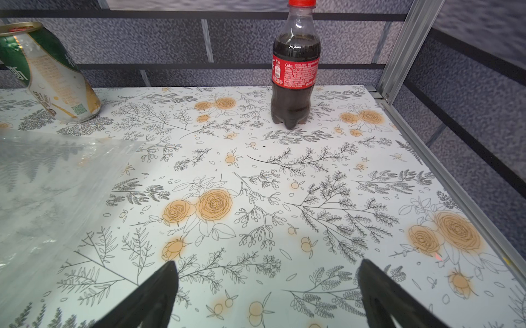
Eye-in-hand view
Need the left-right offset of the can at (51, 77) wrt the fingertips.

Left: 0.294 meters.

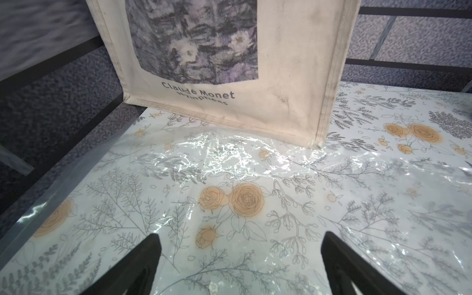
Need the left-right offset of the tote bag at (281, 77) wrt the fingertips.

Right: 0.050 meters.

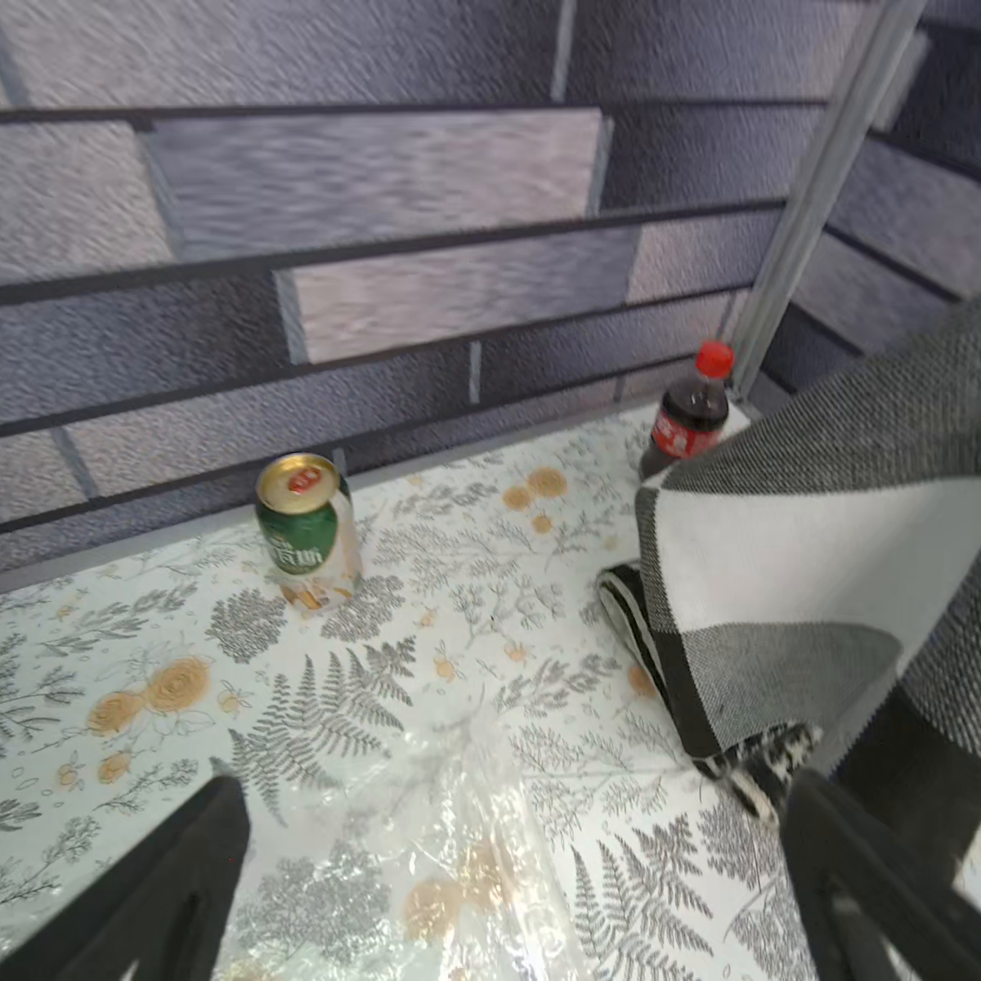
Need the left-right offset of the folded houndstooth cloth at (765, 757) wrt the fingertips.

Right: 0.180 meters.

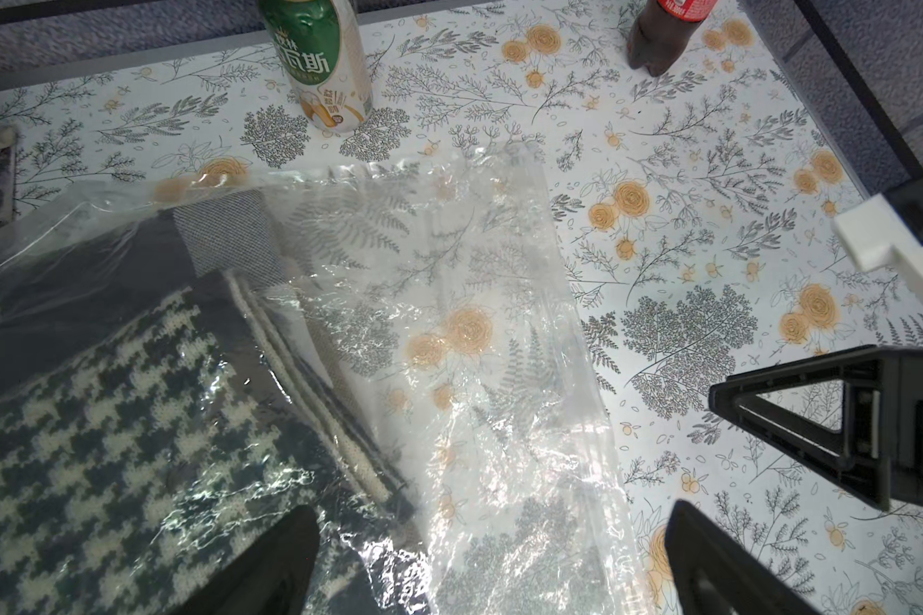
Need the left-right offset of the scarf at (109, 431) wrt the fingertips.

Left: 0.185 meters.

